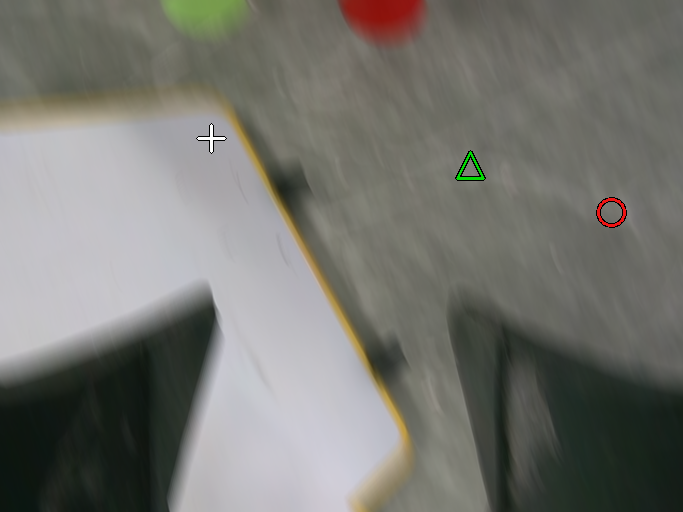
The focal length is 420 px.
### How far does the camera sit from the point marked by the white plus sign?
About 11.7 inches.

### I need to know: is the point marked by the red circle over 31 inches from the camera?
No.

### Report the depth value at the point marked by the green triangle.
About 13.9 inches.

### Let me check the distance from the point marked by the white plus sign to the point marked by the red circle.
About 13.1 inches.

